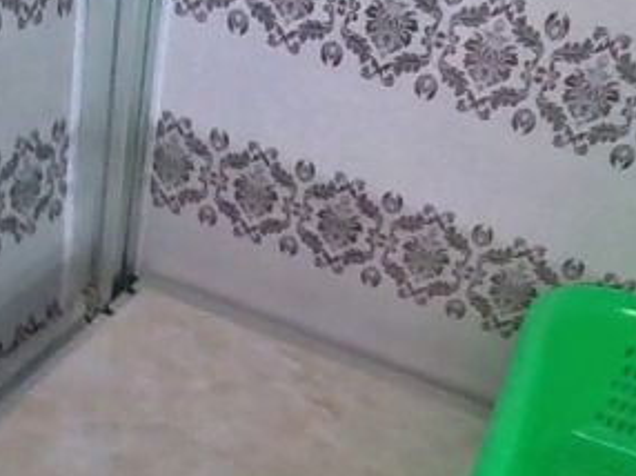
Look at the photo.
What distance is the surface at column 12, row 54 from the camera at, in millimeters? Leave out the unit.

493

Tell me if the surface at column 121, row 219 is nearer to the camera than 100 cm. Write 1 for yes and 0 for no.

1

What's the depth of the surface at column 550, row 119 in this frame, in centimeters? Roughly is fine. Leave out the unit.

50

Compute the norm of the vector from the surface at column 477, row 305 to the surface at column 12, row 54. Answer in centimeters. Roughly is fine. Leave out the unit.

31

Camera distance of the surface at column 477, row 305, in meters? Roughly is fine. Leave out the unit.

0.57

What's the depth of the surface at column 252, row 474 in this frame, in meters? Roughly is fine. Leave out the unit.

0.47

